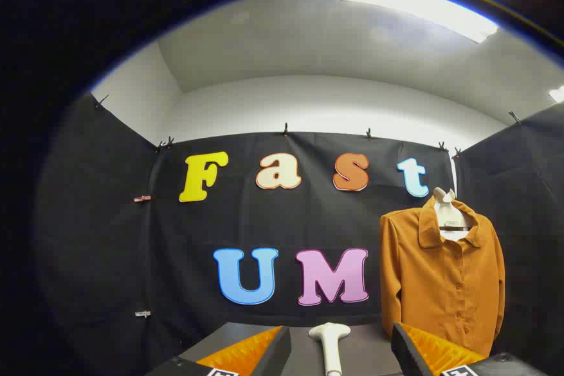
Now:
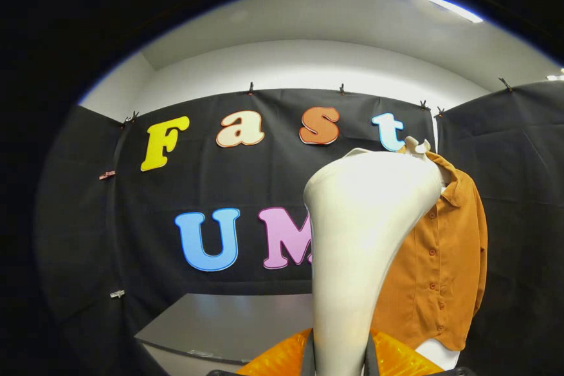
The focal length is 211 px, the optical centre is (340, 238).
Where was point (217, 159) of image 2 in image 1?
[256, 200]
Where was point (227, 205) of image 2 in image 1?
[266, 244]
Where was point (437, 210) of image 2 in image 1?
[462, 251]
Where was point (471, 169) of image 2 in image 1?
[488, 209]
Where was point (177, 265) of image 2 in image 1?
[212, 296]
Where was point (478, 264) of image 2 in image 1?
[498, 294]
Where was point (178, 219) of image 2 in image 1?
[217, 254]
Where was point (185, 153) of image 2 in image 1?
[224, 189]
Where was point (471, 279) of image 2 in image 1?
[492, 307]
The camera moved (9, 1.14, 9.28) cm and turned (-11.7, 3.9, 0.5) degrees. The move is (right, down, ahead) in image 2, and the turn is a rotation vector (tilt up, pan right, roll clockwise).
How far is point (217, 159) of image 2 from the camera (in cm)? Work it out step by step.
Match in image 1: (256, 200)
Lens distortion: too large to triangulate
Depth by eye ≈ 80.4 cm
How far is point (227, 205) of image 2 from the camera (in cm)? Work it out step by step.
Match in image 1: (266, 244)
Lens distortion: too large to triangulate
Depth by eye ≈ 85.7 cm
